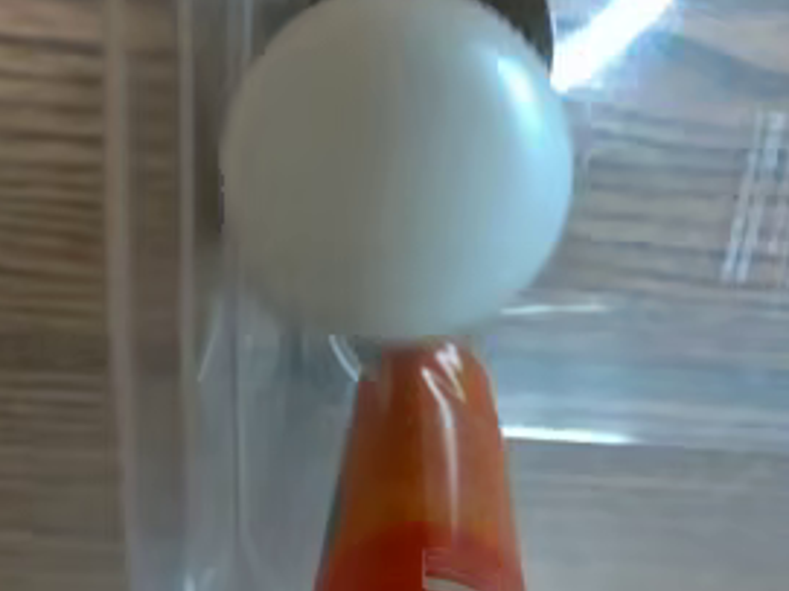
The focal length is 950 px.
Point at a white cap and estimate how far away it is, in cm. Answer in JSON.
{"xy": [394, 129], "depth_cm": 7.2}
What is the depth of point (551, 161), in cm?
7.5
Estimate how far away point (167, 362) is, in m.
0.204
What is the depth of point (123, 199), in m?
0.190
